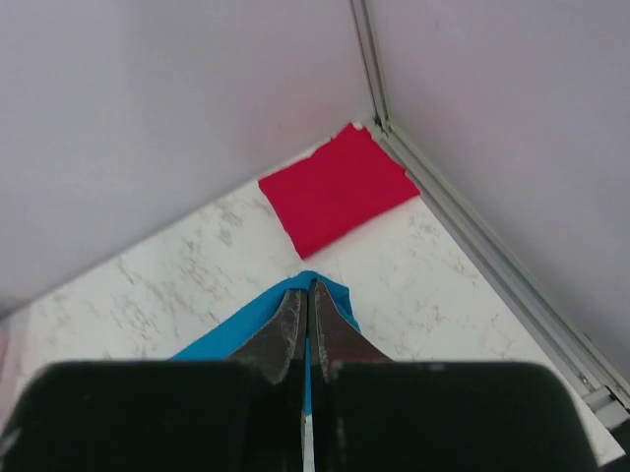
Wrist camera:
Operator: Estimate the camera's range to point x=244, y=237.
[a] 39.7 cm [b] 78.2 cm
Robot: b
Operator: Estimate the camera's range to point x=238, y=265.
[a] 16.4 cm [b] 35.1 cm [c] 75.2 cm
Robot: c
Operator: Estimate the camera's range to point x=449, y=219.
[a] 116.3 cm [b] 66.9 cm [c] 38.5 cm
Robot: b
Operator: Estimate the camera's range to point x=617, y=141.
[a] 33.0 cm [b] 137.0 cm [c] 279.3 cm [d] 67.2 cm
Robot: a
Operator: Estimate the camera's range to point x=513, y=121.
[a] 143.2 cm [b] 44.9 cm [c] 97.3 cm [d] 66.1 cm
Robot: b
